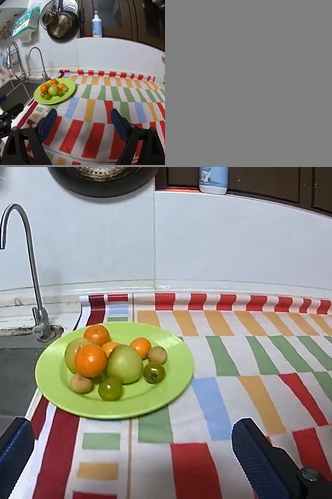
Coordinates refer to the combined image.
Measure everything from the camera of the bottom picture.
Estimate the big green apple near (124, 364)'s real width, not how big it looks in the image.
about 4.8 cm

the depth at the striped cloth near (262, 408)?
about 29.1 cm

